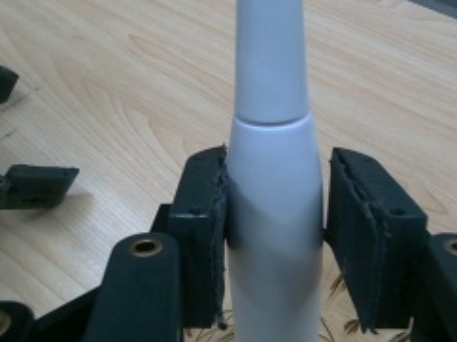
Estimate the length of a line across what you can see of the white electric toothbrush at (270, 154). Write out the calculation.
Actual size ≈ 1.8 cm
Edge pixels: (229, 154), (316, 154)
Size in the image = 316 - 229 = 87 px
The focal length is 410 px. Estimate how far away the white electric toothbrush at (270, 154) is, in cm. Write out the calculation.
Distance = focal length * actual size / size in the image = 410 * 1.8 / 87 = 8.5 cm
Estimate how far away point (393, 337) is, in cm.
19.3
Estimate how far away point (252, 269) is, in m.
0.09
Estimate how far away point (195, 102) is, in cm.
28.1
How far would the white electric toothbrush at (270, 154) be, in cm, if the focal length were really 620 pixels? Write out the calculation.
Distance = focal length * actual size / size in the image = 620 * 1.8 / 87 = 12.8 cm
